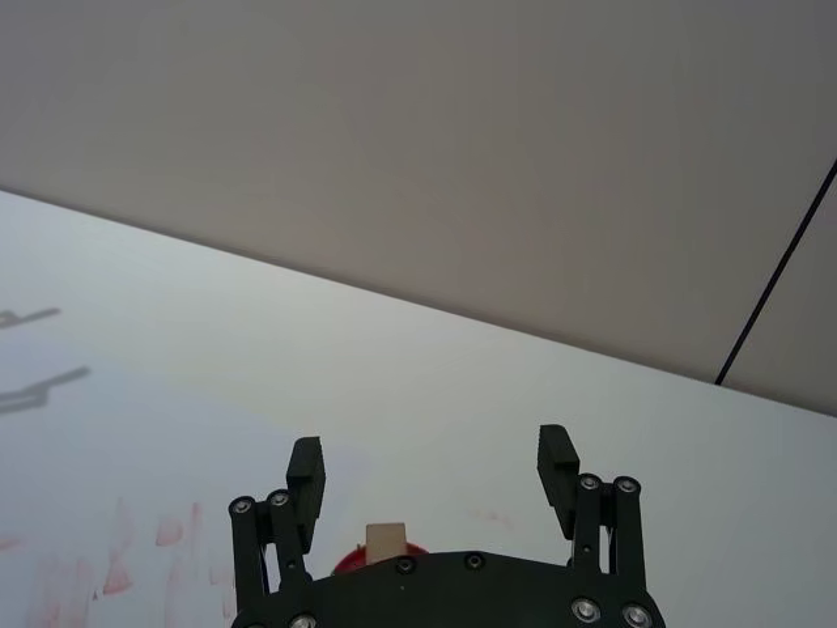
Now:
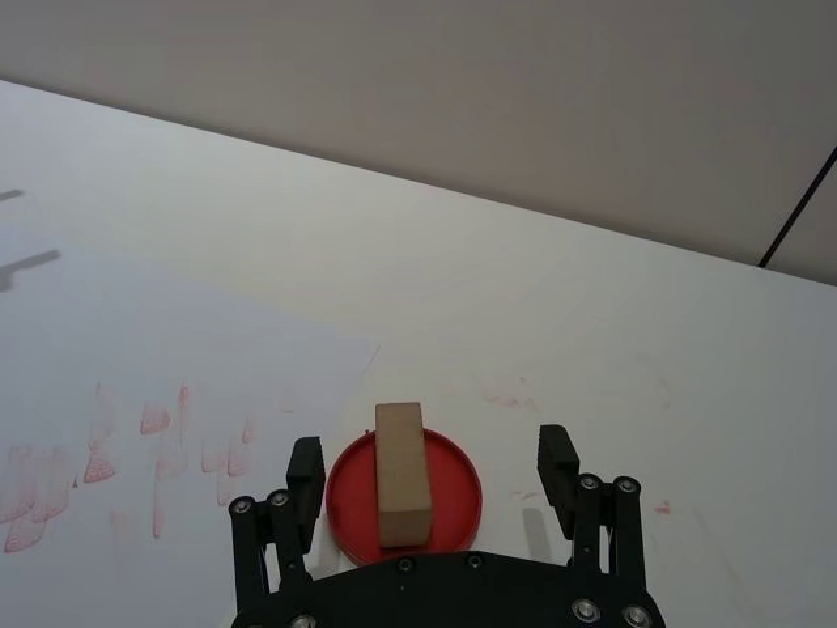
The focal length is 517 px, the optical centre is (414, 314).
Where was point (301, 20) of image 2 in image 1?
[313, 168]
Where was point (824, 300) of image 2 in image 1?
[775, 417]
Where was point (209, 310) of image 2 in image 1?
[221, 425]
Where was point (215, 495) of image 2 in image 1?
[221, 606]
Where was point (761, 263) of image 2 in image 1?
[717, 381]
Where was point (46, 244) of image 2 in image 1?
[78, 359]
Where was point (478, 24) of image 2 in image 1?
[462, 179]
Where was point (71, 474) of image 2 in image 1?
[92, 585]
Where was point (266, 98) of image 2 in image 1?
[278, 227]
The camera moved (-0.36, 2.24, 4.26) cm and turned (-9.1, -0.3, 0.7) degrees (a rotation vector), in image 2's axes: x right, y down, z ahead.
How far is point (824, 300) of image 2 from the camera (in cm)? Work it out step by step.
Match in image 1: (775, 417)
Lens distortion: small
Corrected for the turn = (775, 417) rotated by (9.1, 0.3, -0.7) degrees = (773, 329)
Shift in x = 773 - 824 = -51 px
Pixels from centre = 773 - 414 = 359 px
Depth = (focal length · move right - pixels from centre · move ahead) / shift = (517 · (-0.36) - 359 · 4.26) / (-51) = (-186.12 - 1529.34) / (-51) = -1715.46 / (-51) = 33.6 cm
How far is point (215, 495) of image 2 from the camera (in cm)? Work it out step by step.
Match in image 1: (221, 606)
Lens distortion: small
Corrected for the turn = (221, 606) rotated by (9.1, 0.3, -0.7) degrees = (241, 507)
Shift in x = 241 - 215 = 26 px
Pixels from centre = 241 - 414 = -173 px
Depth = (focal length · move right - pixels from centre · move ahead) / shift = (517 · (-0.36) - (-173) · 4.26) / 26 = (-186.12 - (-736.98)) / 26 = 550.86 / 26 = 21.2 cm
